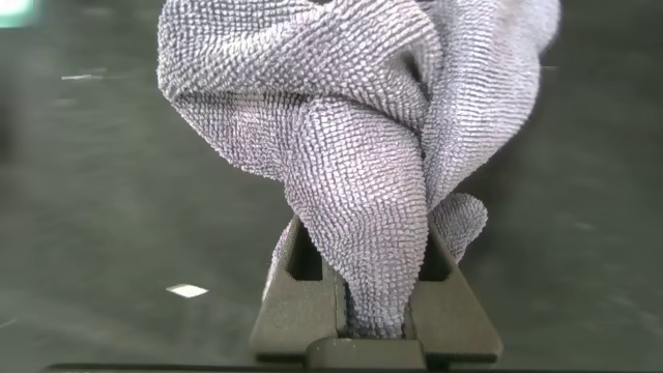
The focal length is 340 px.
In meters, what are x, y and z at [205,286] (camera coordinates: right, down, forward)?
(-0.085, 0.066, 0.230)

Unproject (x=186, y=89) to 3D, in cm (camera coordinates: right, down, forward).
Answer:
(-3.1, -2.2, 7.4)

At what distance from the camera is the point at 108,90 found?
19.5 cm

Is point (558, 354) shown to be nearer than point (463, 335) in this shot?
No

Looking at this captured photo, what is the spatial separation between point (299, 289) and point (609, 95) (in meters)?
0.18

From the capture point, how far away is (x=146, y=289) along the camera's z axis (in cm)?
23.6

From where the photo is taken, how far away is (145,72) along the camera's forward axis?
18.8 cm

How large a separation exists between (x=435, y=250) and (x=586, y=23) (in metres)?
0.15

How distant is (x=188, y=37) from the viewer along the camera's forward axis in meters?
0.07

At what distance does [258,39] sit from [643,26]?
0.18 m

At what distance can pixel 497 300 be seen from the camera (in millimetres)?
202

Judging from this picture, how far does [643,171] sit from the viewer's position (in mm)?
170

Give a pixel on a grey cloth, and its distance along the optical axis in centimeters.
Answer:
[352,135], 7.1 centimeters

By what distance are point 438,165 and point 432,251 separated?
23 millimetres

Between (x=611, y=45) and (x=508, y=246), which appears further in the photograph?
(x=508, y=246)

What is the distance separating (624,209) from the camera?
0.18 meters

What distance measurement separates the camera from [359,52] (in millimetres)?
68

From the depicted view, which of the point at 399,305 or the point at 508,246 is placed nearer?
the point at 399,305
